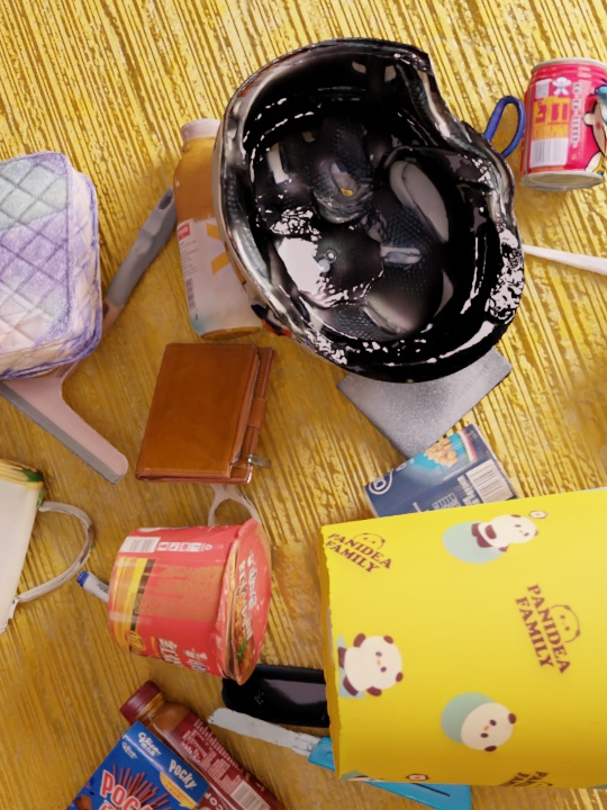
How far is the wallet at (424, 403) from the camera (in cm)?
89.1
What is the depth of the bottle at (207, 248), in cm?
90.6
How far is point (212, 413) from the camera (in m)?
0.88
